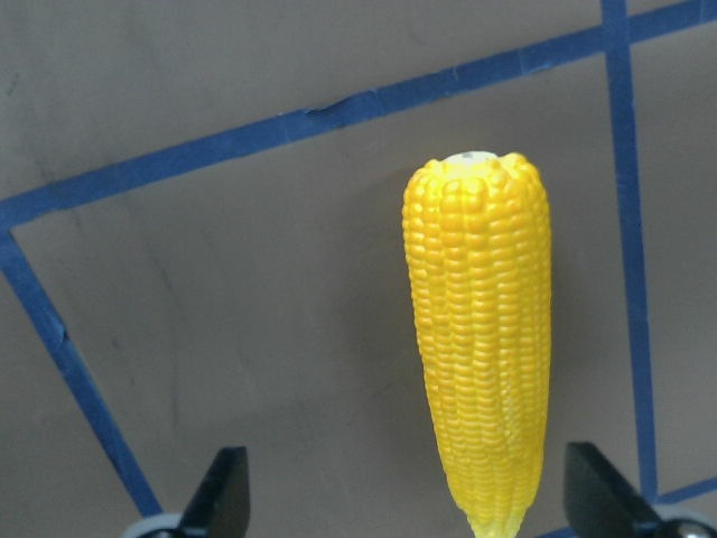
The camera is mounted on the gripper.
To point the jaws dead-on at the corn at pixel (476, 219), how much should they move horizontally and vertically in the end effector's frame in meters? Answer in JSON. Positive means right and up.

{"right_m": 0.024, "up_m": 0.073}

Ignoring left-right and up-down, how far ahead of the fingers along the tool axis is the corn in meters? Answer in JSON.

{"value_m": 0.010}

